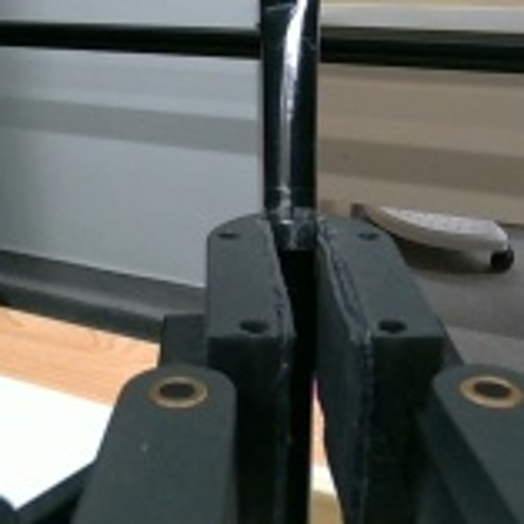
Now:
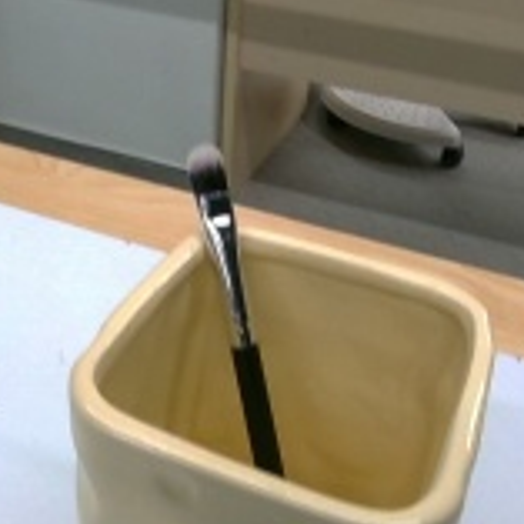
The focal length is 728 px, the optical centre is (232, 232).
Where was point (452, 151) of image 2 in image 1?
[501, 255]
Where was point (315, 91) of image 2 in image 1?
[359, 209]
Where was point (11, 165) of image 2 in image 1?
[70, 343]
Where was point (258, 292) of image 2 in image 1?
out of view
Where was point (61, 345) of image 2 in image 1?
out of view
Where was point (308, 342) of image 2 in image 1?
out of view
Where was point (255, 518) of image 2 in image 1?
out of view
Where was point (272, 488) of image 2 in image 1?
out of view
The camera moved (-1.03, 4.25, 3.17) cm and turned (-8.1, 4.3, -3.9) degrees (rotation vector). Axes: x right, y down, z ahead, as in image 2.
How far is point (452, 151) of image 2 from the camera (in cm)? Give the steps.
Same point in image 1: (501, 255)
Lens distortion: small
Corrected for the turn = (501, 255) rotated by (8.1, -4.3, 3.9) degrees = (443, 169)
Parallax in y = 169 - 151 = 18 px
Pixels from centre = 169 - 232 = -63 px
Depth = (focal length * move down - pixels from centre * move ahead) / parallax = (728 * 4.25 - (-63) * 3.17) / 18 = (3094 - (-199.71)) / 18 = 3293.71 / 18 = 183.0 cm
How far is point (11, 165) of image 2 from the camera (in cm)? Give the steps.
Same point in image 1: (70, 343)
Lens distortion: small
Corrected for the turn = (70, 343) rotated by (8.1, -4.3, 3.9) degrees = (10, 227)
Parallax in y = 227 - 165 = 62 px
Pixels from centre = 227 - 232 = -5 px
Depth = (focal length * move down - pixels from centre * move ahead) / parallax = (728 * 4.25 - (-5) * 3.17) / 62 = (3094 - (-15.85)) / 62 = 3109.85 / 62 = 50.2 cm
